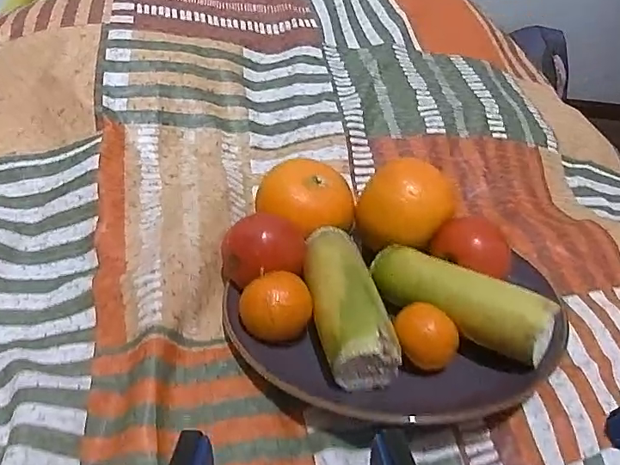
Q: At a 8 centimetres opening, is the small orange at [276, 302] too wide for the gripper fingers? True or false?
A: False
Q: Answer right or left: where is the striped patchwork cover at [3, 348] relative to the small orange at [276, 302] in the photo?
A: Left
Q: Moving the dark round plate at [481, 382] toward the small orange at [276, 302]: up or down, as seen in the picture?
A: Up
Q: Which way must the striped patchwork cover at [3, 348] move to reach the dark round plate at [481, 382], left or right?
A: Right
